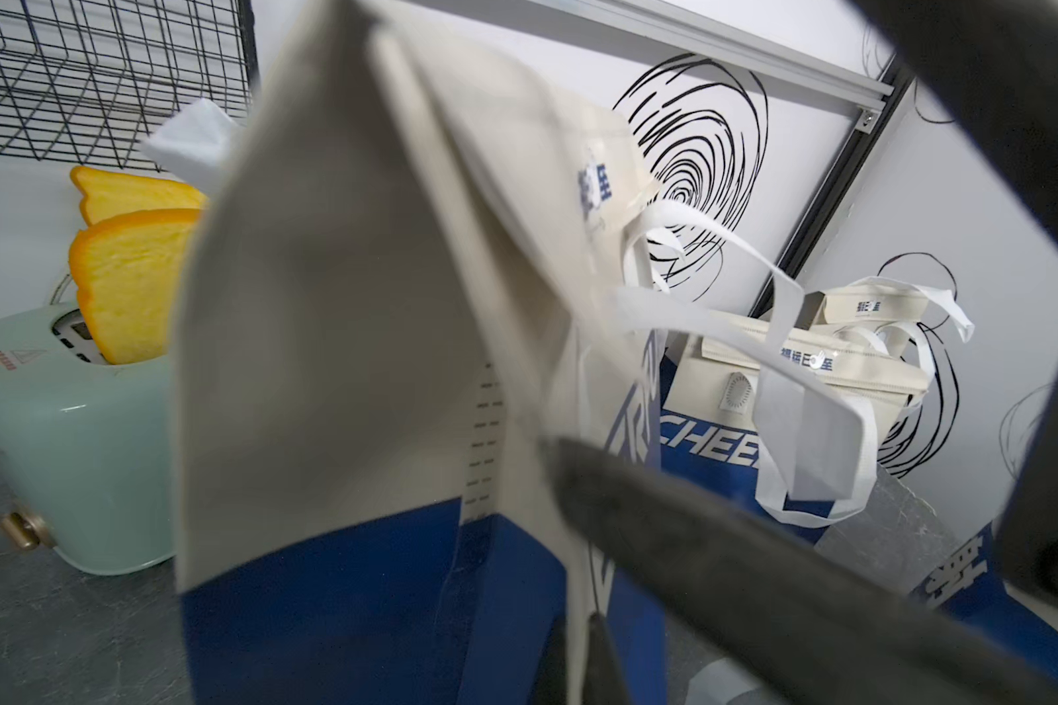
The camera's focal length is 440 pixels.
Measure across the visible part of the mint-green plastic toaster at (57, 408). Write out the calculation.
Real size ≈ 16.7 cm
Endpoints: (55, 306), (60, 555)
Size in pixels = √((60 - 55)² + (555 - 306)²) = 249 px
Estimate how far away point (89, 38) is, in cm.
27.6
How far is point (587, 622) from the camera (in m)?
0.083
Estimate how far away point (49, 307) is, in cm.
31.0
